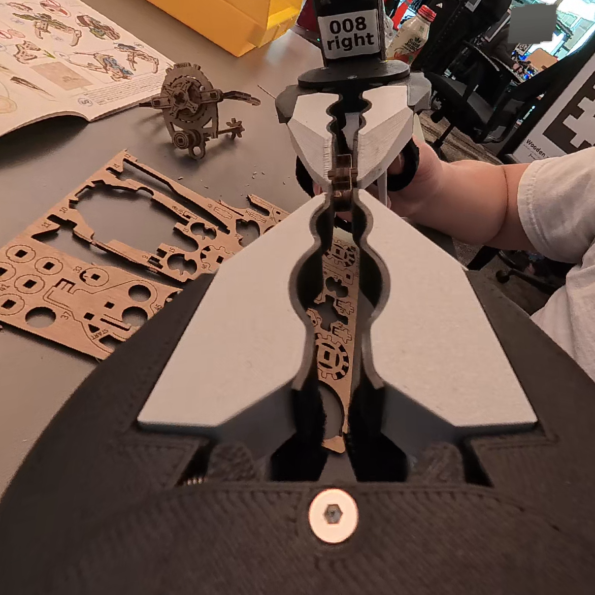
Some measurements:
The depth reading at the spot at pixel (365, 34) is 0.24 meters.
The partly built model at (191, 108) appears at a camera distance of 0.28 meters.
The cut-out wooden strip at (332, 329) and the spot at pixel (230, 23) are 0.40 meters apart.
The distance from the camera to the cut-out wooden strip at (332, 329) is 0.26 meters.
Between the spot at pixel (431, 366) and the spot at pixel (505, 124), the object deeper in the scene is the spot at pixel (505, 124).
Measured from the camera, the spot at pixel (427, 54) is 1.75 meters away.
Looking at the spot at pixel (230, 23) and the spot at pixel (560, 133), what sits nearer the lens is the spot at pixel (230, 23).
